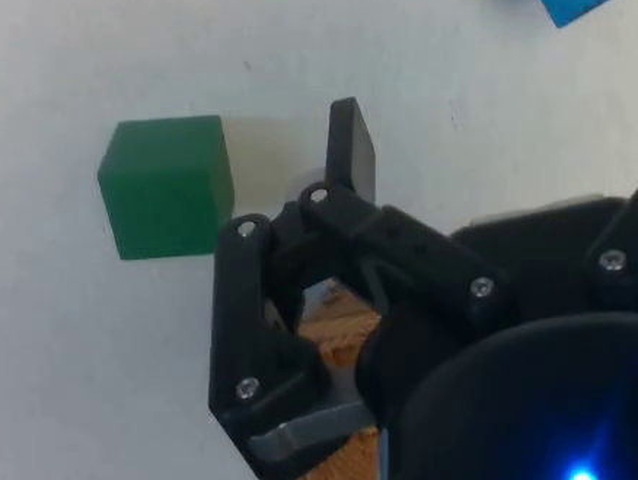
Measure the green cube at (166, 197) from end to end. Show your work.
Physical span: about 6.7 cm
Edges: (161, 120), (171, 255)
Apparent span = sqrt((171 - 161)^2 + (255 - 120)^2) = 135 px
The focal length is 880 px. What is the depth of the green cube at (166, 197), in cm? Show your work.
Depth = focal length * physical span / apparent span = 880 * 6.7 / 135 = 43.7 cm
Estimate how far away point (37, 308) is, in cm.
49.9
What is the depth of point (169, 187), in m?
0.401
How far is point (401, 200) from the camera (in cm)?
47.1
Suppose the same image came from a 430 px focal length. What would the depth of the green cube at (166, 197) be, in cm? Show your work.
Depth = focal length * physical span / apparent span = 430 * 6.7 / 135 = 21.3 cm
